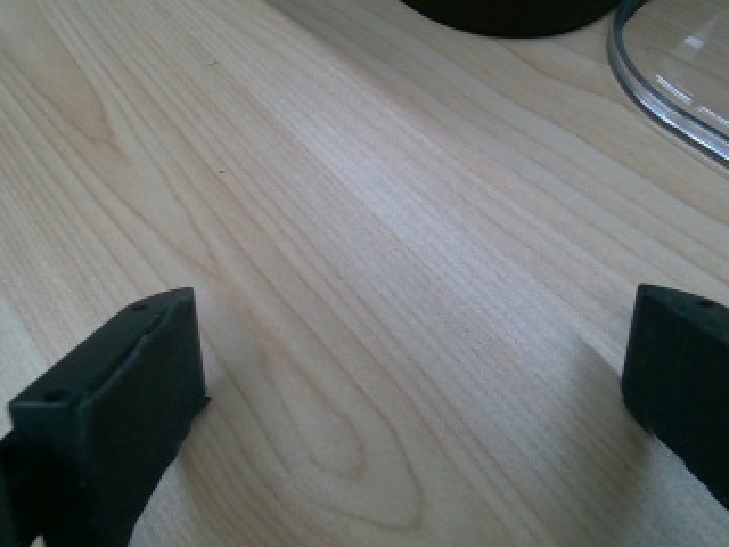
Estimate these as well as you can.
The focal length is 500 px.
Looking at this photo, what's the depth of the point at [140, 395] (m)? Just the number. 0.068
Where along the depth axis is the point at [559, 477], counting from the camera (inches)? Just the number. 3.6
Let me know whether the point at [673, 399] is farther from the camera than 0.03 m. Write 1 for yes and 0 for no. 1
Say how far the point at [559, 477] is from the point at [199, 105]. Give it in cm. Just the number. 12.5
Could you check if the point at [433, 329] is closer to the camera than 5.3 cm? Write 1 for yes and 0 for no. 0
